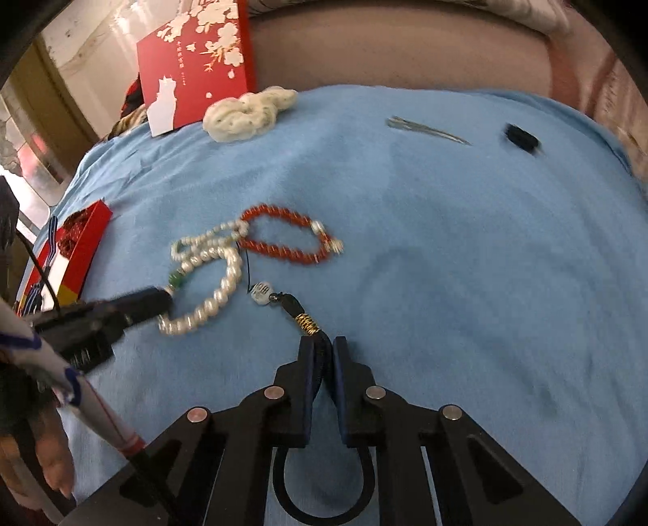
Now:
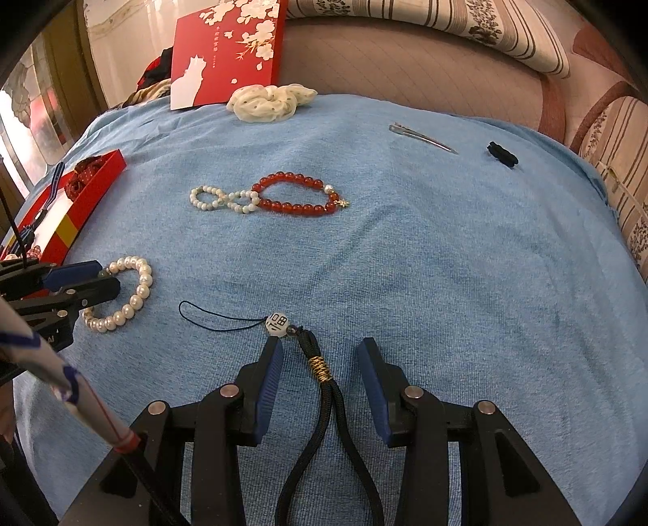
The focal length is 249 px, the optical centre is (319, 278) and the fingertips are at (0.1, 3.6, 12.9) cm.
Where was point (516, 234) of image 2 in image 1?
[548, 254]
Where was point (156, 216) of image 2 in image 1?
[143, 280]
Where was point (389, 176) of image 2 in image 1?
[391, 196]
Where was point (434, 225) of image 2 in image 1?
[450, 263]
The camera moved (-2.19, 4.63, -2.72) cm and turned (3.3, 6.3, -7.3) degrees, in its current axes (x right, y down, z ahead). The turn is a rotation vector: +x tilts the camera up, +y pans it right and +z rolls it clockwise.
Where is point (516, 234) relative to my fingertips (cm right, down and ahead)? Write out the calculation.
Same point in image 1: (548, 254)
Lens distortion: too large to triangulate
Depth ≈ 15.8 cm
Right of the camera ≈ 16.4 cm
Down from the camera ≈ -3.7 cm
From the fingertips = (right, down, depth) - fingertips = (16.4, -3.7, 15.8) - (0.1, 3.6, 12.9) = (16.3, -7.3, 2.9) cm
Between the fingers? no
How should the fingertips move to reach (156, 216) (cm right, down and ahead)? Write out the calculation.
Same point in image 1: (143, 280)
Lens distortion: too large to triangulate
Depth ≈ 18.1 cm
Right of the camera ≈ -14.5 cm
Down from the camera ≈ -5.5 cm
From the fingertips = (right, down, depth) - fingertips = (-14.5, -5.5, 18.1) - (0.1, 3.6, 12.9) = (-14.6, -9.1, 5.2) cm
Between the fingers? no
